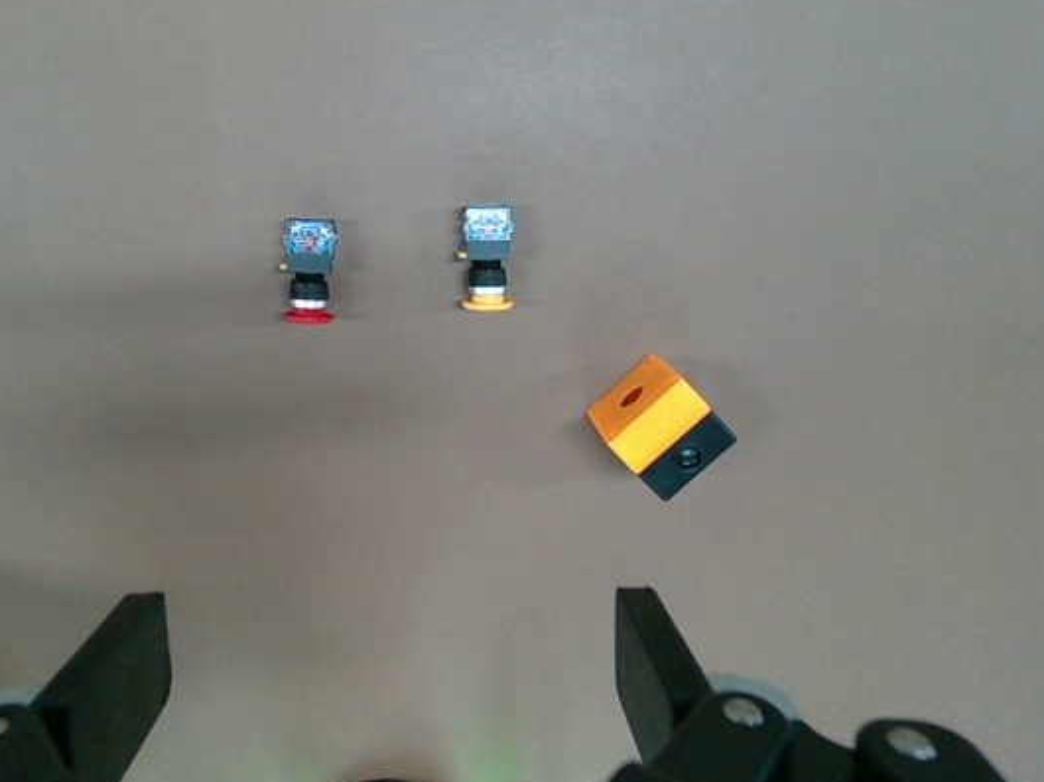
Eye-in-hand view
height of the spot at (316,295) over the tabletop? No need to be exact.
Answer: 1 inch.
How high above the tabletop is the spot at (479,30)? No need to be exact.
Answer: 0 inches.
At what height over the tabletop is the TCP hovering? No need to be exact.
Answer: 17 inches.
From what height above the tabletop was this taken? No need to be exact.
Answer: 23 inches.
